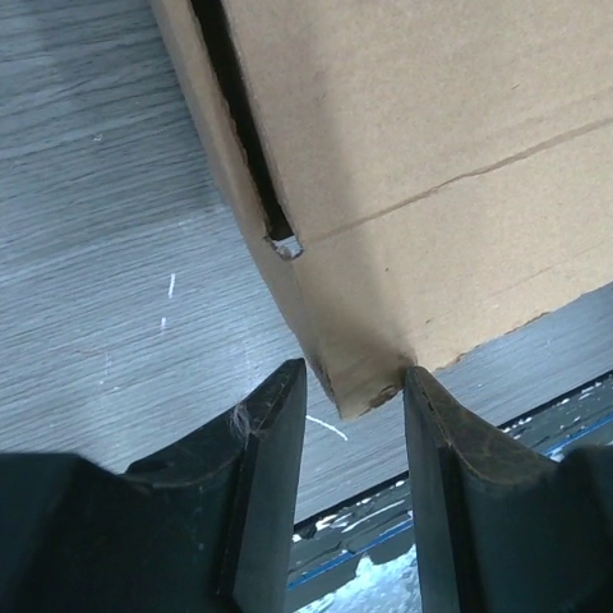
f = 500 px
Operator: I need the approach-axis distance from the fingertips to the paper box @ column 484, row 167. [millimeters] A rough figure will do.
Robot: 21 millimeters.
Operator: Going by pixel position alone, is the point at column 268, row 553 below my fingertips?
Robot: Yes.
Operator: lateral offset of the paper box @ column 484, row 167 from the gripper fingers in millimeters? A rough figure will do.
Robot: Right: 33 millimeters.
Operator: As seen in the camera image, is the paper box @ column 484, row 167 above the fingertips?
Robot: Yes.
